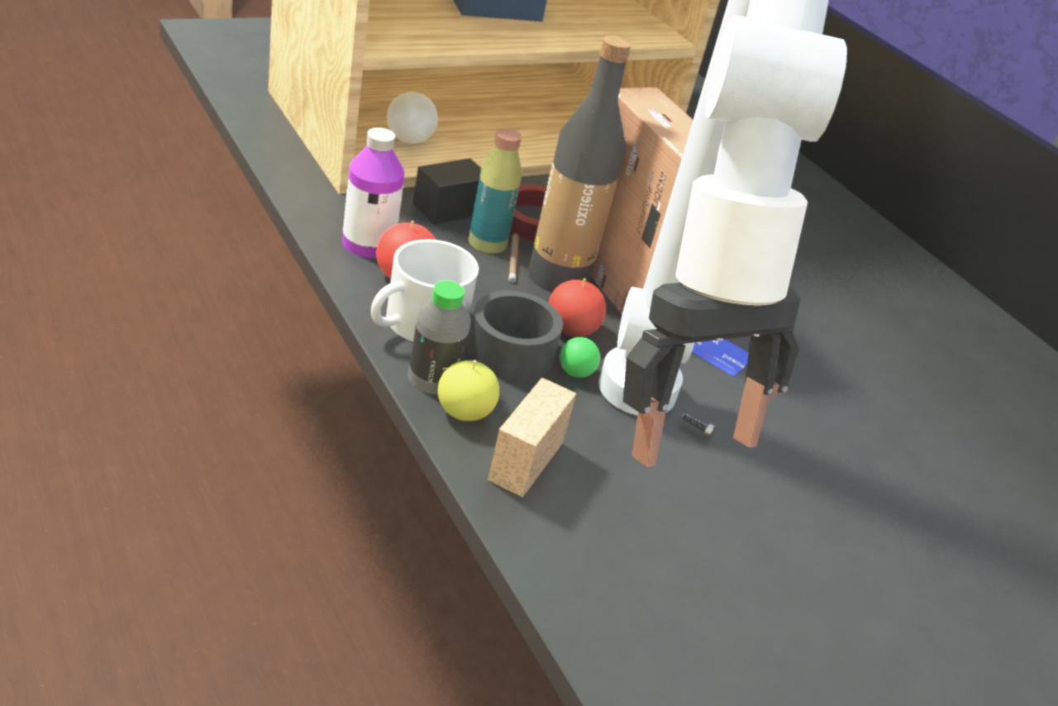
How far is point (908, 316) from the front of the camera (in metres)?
1.397

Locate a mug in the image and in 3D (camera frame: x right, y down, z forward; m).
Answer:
[425,269], at (-0.115, -0.093, 1.203)

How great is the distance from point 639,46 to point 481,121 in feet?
0.840

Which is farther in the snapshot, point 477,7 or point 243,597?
point 243,597

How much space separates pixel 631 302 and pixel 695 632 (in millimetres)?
332

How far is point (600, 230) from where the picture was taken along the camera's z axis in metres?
1.246

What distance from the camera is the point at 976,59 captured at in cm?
341.2

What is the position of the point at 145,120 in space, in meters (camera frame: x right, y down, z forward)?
(-1.026, -0.623, 2.895)

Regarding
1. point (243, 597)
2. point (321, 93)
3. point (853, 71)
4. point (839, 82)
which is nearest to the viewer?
point (839, 82)

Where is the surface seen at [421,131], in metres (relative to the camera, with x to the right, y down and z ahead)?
(-0.143, -0.295, 1.442)

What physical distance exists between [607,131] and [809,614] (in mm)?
541

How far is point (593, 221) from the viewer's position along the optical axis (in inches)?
48.34

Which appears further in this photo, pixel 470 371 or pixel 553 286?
pixel 553 286

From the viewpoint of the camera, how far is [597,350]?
1.149 meters

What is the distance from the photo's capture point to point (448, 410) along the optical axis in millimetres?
1055

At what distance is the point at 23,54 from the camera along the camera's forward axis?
10.026ft

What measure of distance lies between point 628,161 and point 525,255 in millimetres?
192

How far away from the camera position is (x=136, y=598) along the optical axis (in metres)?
1.715
